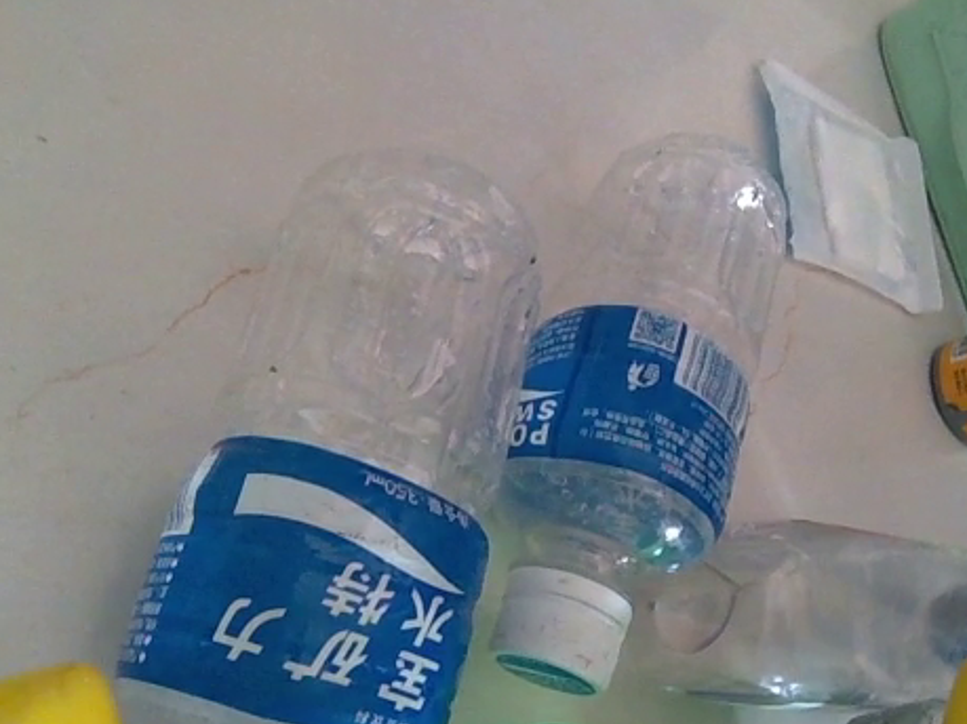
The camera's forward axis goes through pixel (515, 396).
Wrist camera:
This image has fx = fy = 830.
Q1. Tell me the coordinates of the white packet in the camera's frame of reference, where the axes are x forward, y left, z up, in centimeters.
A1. (38.5, -15.9, 10.2)

